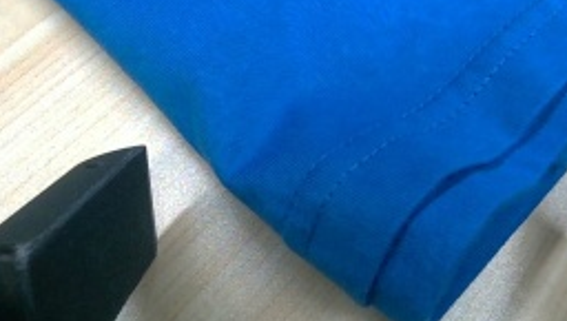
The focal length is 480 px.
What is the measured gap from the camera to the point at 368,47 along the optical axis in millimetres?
109

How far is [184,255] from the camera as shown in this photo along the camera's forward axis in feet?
0.331

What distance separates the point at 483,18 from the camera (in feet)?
0.354

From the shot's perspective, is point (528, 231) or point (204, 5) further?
point (204, 5)

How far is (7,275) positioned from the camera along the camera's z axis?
0.058m

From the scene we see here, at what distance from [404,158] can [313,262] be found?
26 mm

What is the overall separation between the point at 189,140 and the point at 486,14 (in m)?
0.075

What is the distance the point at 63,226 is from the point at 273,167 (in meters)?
0.041

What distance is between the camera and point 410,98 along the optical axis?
97mm

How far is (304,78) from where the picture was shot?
0.351ft

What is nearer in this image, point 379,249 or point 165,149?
point 379,249

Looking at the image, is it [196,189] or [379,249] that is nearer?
[379,249]

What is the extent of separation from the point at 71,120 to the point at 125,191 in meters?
0.047

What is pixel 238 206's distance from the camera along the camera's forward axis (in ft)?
0.343

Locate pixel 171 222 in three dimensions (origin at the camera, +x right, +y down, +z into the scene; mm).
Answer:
(-23, 13, 104)

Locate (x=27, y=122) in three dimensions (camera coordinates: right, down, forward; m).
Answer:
(-0.060, -0.009, 0.117)

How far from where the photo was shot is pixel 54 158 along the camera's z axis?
0.370ft

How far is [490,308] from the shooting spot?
9.1cm

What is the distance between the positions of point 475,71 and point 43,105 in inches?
3.96

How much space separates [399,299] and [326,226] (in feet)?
0.057

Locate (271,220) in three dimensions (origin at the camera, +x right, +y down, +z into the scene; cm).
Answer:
(-0.2, 1.1, 9.2)
